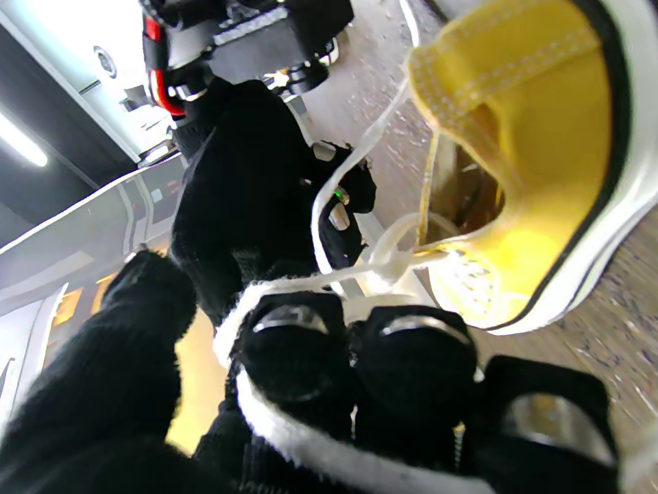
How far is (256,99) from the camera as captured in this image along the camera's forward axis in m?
0.18

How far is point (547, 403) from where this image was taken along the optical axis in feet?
0.20

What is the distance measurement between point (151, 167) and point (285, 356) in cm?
118.9

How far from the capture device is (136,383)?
2.38 inches

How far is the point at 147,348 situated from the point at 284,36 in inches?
4.43

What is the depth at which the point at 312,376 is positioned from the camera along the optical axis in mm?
67

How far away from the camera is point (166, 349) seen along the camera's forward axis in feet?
0.22

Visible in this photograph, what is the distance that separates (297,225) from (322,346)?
0.398 ft

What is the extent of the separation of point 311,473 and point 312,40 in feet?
0.43

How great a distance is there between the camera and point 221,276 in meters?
0.16

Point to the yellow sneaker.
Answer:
(536, 158)

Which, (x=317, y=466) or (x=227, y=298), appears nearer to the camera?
(x=317, y=466)

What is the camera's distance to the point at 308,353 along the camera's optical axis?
0.227 feet

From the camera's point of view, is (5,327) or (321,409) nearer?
(321,409)

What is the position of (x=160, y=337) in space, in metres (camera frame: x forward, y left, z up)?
(0.067, 0.031, -0.017)

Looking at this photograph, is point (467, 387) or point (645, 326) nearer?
point (467, 387)

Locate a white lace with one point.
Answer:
(283, 285)

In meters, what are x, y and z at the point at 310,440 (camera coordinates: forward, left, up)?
(0.063, 0.003, -0.034)

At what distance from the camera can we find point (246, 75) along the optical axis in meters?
0.14
